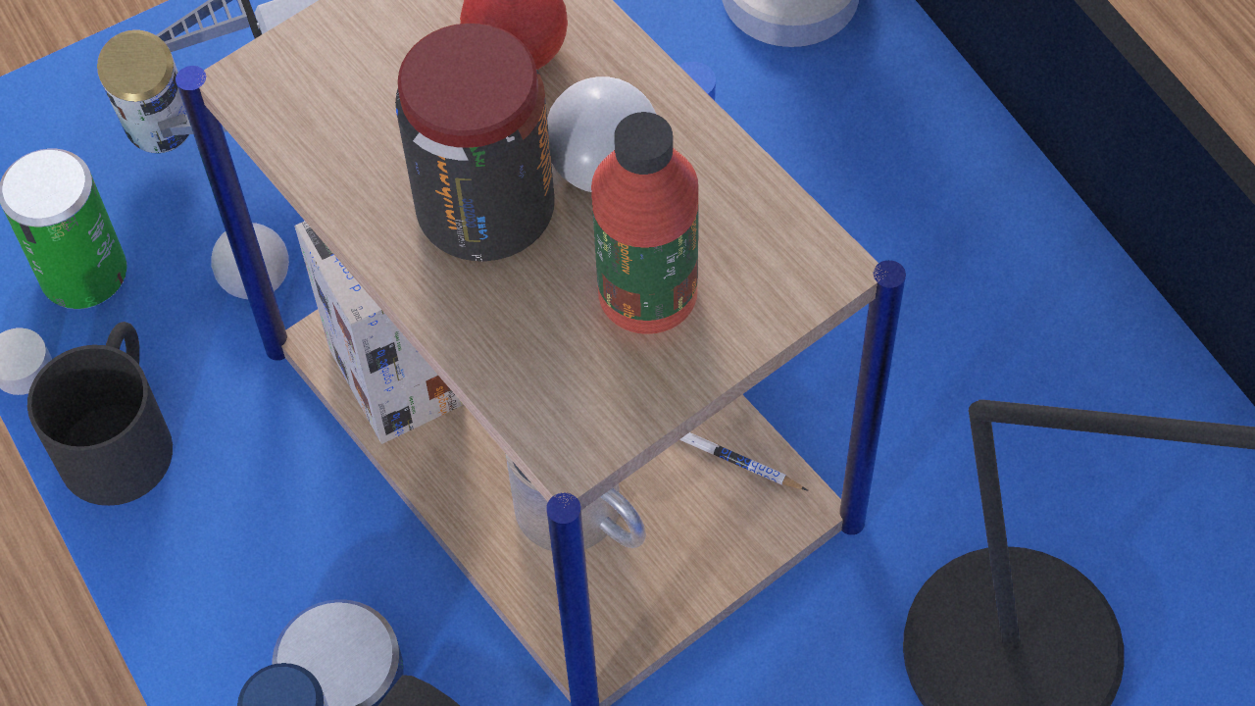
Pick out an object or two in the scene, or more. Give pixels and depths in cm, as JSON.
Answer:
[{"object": "mug", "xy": [97, 412], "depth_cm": 160.6}, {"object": "jar", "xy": [476, 141], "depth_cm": 117.0}]

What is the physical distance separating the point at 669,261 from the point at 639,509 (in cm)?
39.0

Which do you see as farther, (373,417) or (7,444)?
(7,444)

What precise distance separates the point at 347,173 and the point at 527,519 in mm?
310

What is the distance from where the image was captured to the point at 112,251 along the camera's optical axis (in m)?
1.626

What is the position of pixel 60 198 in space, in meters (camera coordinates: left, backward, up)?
(0.399, -1.557, 0.109)

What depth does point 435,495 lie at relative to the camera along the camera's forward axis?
5.090 ft

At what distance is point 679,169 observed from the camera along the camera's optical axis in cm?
115.2

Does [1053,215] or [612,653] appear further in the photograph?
[1053,215]

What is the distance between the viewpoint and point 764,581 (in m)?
1.519

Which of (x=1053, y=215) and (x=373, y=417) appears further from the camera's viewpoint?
(x=1053, y=215)

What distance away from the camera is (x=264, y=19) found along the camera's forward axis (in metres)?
1.625

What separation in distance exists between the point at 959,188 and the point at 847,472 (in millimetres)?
315

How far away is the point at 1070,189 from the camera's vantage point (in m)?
1.687

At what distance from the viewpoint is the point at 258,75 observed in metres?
1.344

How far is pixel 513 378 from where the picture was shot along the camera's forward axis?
48.65 inches

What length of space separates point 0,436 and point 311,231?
124.9 cm

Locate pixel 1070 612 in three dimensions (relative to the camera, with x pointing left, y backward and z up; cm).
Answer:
(-29.9, -149.7, -17.5)
